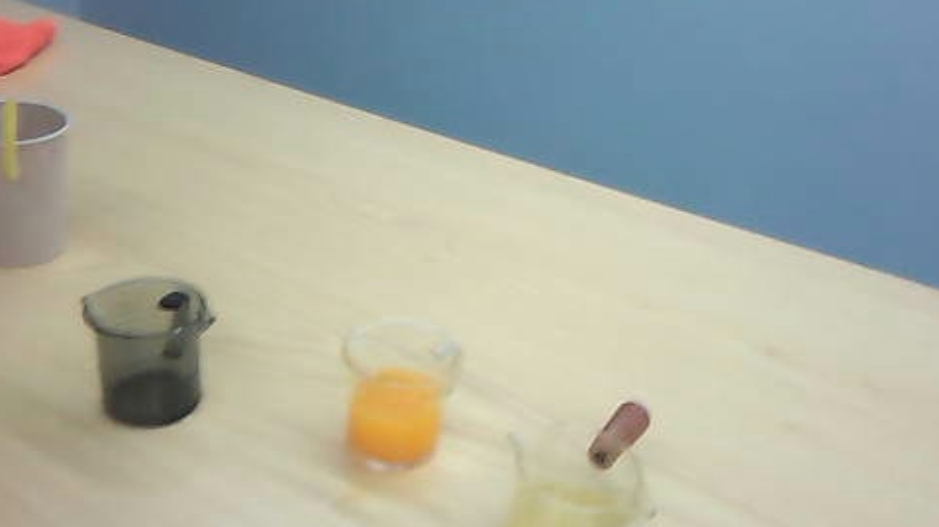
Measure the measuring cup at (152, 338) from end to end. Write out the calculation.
Physical size ~ 8.1 cm
Endpoints: (139, 278), (171, 421)
Size in pixels = sqrt((171 - 139)**2 + (421 - 278)**2) = 147 px
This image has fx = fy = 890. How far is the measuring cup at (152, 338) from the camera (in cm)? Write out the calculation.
Depth = focal length * physical size / size in pixels = 890 * 8.1 / 147 = 49.0 cm
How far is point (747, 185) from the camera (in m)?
1.306
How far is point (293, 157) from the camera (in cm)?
80.1
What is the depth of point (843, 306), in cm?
70.5
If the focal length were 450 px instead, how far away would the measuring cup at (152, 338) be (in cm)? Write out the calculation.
Depth = focal length * physical size / size in pixels = 450 * 8.1 / 147 = 24.8 cm
